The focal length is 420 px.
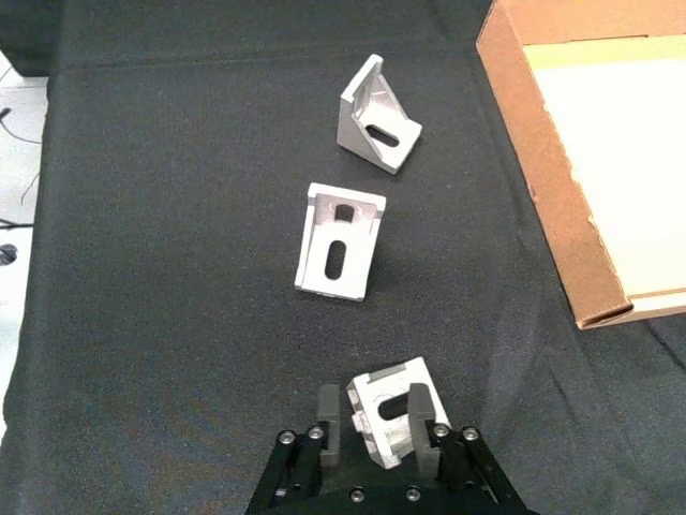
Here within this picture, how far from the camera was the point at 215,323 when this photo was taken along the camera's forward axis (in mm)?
206

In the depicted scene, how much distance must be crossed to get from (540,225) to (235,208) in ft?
0.564

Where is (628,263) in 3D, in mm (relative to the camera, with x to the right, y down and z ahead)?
(163, 3, 238)

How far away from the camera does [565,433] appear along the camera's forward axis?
20.2 cm

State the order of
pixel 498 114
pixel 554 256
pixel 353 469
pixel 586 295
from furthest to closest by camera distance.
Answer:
pixel 498 114 > pixel 554 256 > pixel 586 295 > pixel 353 469

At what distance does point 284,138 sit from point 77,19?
0.158 m

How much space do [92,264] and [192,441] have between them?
10.1 cm

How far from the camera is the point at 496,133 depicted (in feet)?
0.855

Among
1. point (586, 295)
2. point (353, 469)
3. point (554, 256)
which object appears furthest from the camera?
point (554, 256)

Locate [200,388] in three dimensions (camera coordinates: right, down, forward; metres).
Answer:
(-0.066, 0.061, 0.195)

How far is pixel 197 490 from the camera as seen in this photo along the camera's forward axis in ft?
0.592

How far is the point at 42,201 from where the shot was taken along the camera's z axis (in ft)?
0.731

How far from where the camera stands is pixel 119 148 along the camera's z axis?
0.771ft

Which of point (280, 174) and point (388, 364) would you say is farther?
point (280, 174)

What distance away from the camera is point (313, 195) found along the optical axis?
188 mm

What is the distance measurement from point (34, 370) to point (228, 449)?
0.321 feet

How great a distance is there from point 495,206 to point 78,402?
0.234 meters

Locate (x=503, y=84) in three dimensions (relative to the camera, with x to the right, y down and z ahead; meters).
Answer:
(0.099, -0.107, 0.258)

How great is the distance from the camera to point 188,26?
10.65 inches

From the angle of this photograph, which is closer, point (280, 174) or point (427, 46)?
point (280, 174)

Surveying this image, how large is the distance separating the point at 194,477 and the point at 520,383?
15.8cm

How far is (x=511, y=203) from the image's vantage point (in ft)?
0.801

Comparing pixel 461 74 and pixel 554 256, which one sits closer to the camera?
pixel 554 256
